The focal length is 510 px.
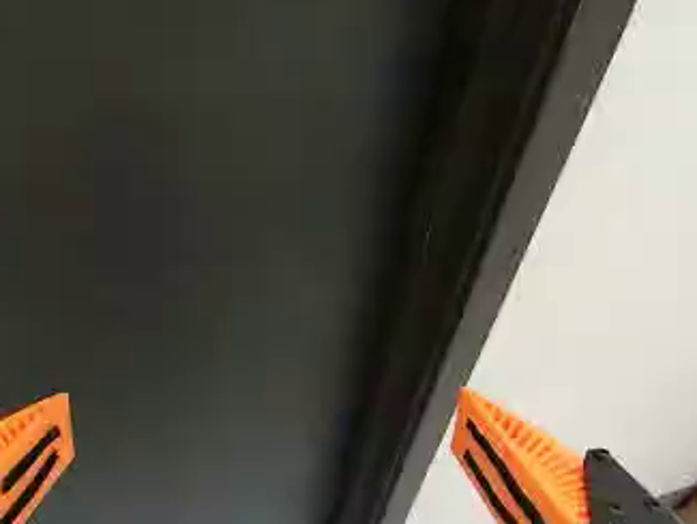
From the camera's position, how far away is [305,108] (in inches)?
14.23

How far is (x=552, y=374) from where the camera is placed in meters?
0.582

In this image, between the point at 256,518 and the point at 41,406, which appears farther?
the point at 256,518

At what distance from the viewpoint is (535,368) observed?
55.9cm

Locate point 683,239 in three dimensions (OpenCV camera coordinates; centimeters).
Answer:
(28.5, -1.8, 50.7)

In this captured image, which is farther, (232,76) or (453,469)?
(453,469)

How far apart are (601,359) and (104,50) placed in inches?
22.12

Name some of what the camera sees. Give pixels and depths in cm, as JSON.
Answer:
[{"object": "wall", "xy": [683, 205], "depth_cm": 47.4}]

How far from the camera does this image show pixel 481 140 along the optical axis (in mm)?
377

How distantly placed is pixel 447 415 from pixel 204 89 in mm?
389

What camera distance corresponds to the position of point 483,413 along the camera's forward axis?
17.2cm

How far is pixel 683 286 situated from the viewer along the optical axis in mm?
563

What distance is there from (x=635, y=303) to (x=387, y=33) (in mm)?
365

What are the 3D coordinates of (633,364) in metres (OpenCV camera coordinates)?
(0.311, 0.115, 0.634)

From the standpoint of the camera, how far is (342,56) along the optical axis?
0.352 metres

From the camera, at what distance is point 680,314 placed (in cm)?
59.7

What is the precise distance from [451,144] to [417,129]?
0.031 metres

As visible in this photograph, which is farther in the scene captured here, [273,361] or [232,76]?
[273,361]
